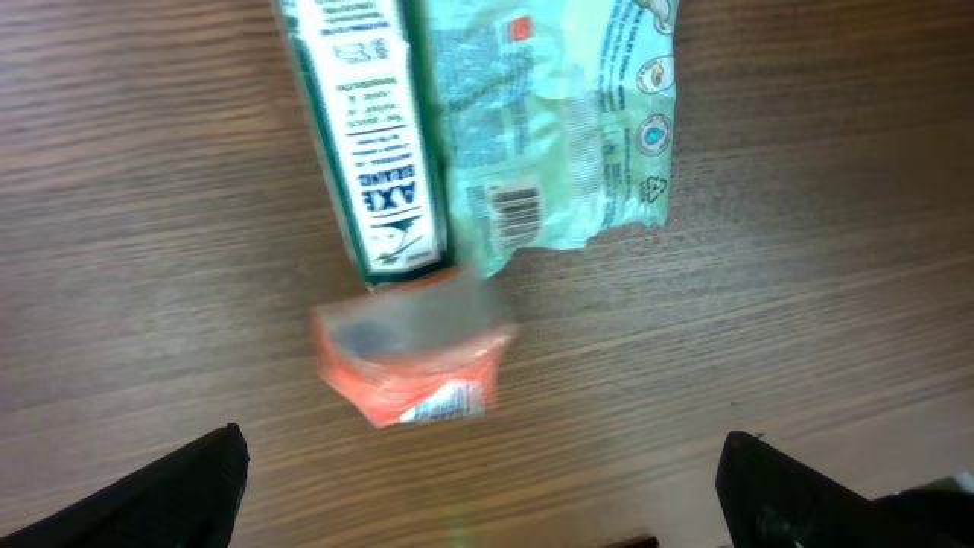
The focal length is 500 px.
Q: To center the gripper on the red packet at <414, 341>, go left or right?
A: left
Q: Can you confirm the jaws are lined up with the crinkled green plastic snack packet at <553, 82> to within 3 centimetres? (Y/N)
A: N
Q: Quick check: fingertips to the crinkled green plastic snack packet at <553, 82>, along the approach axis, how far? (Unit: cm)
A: about 7.2 centimetres
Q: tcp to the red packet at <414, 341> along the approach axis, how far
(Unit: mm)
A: about 53 millimetres
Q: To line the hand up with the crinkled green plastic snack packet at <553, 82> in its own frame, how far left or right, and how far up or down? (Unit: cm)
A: 1.9 centimetres right, 6.2 centimetres up
